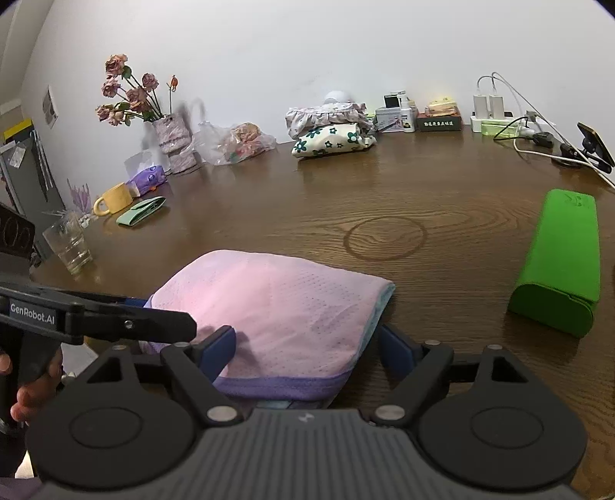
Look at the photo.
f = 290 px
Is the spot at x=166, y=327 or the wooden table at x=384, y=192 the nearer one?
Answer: The spot at x=166, y=327, I think.
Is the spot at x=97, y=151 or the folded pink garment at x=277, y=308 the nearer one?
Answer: The folded pink garment at x=277, y=308, I think.
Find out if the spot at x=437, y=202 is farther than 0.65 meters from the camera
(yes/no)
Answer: no
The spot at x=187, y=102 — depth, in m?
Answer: I'd say 0.951 meters.
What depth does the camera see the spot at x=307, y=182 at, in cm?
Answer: 44.7 centimeters or so.
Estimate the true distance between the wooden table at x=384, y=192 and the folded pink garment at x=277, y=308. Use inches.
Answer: Estimated: 9.3 inches.
